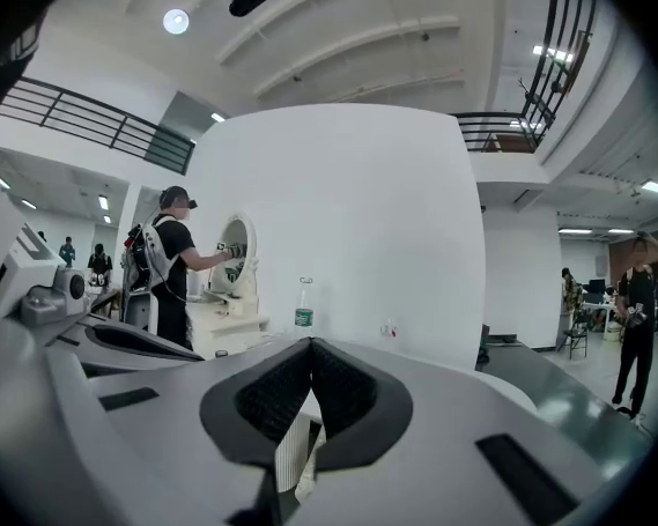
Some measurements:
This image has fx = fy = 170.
Question: Which has more distance from the camera: pixel (241, 241) or pixel (223, 179)?
Answer: pixel (223, 179)

Question: How far is pixel (287, 222) to pixel (369, 282) (centimetres)? A rough figure will do. Say it as you would aloud.
Answer: sixty-nine centimetres

Question: Who is nearer to the camera, pixel (282, 103) or pixel (369, 282)?
Answer: pixel (369, 282)

Question: Pixel (237, 206) — depth (centimetres)? A rough figure will do. Say it as you would aloud.
Answer: one hundred forty-seven centimetres

Question: Looking at this photo, what's the depth of pixel (170, 318) (centimetres)? A rough figure will do. Say it as you would aloud.
Answer: eighty-five centimetres

Question: i need the depth for pixel (287, 222)
[centimetres] A rough figure will do. Say it as you would aloud.
Answer: one hundred seventeen centimetres

